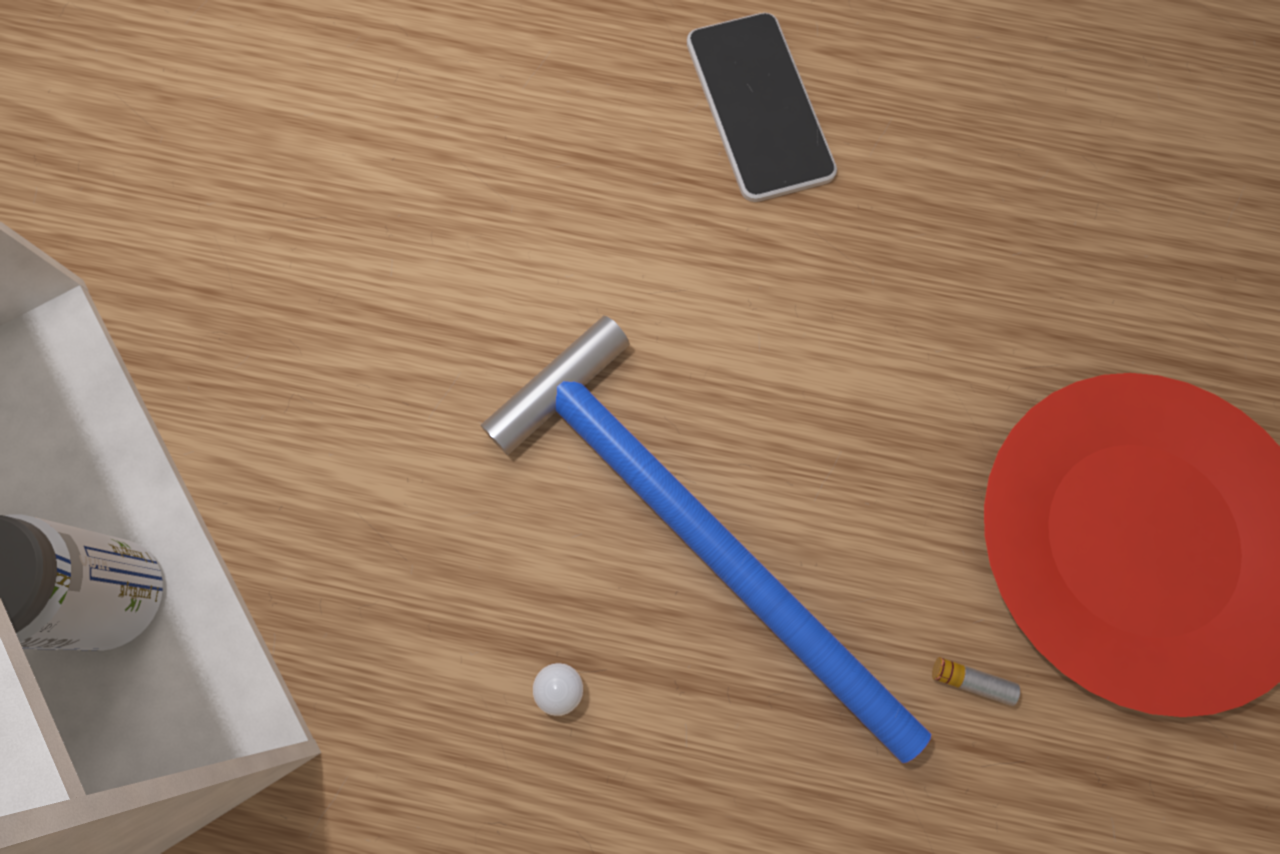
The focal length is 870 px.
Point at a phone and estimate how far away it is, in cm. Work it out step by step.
Position in the image: (760, 107)
Edges: (716, 122), (805, 89)
Size in pixels = √((805 - 716)² + (122 - 89)²) = 95 px
Real size ≈ 7.2 cm
Depth = focal length × real size / size in pixels = 870 × 7.2 / 95 = 65.9 cm
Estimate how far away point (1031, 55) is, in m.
0.67
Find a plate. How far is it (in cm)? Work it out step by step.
Position in the image: (1142, 542)
Edges: (1131, 373), (1131, 708)
Size in pixels = 708 - 373 = 335 px
Real size ≈ 21.6 cm
Depth = focal length × real size / size in pixels = 870 × 21.6 / 335 = 56.1 cm
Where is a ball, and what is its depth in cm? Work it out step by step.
Position in the image: (557, 689)
Edges: (558, 664), (558, 715)
Size in pixels = 715 - 664 = 51 px
Real size ≈ 2.9 cm
Depth = focal length × real size / size in pixels = 870 × 2.9 / 51 = 49.5 cm
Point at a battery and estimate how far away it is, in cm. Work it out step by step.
Position in the image: (976, 681)
Edges: (933, 667), (1018, 696)
Size in pixels = √((1018 - 933)² + (696 - 667)²) = 90 px
Real size ≈ 5.4 cm
Depth = focal length × real size / size in pixels = 870 × 5.4 / 90 = 52.2 cm
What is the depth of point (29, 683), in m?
0.31
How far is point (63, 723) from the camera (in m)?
0.52
